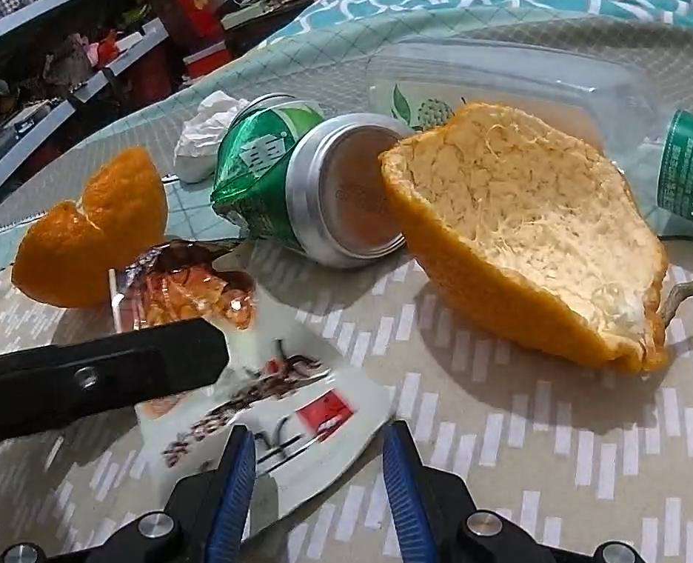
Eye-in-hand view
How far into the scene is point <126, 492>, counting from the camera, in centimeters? around 13.8 centimeters
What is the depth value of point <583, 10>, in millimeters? around 381 millimeters
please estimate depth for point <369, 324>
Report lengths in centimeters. around 16.5 centimeters
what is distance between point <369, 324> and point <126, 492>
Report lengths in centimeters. around 10.9 centimeters
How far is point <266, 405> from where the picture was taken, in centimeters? around 13.6 centimeters
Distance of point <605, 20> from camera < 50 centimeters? yes
